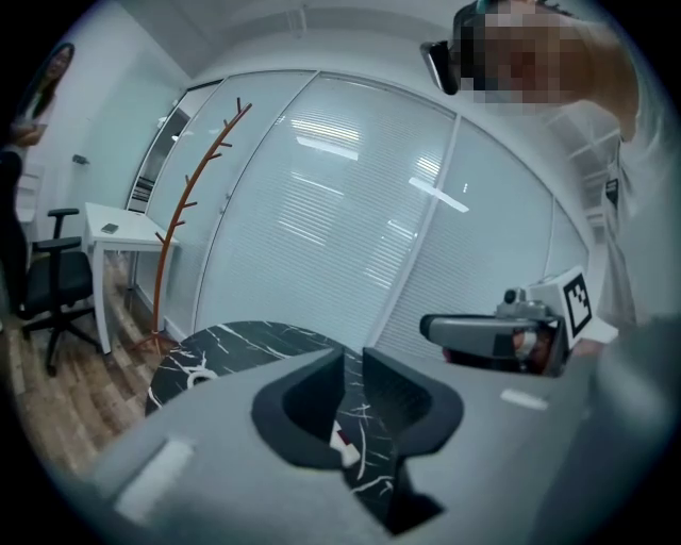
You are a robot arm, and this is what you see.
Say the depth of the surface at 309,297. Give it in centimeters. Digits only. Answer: 86.6
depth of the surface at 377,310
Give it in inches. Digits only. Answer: 34.1
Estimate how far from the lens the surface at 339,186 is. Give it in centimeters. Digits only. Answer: 83.8
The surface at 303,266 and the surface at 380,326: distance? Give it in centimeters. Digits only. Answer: 53.9
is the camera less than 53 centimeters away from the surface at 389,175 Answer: no
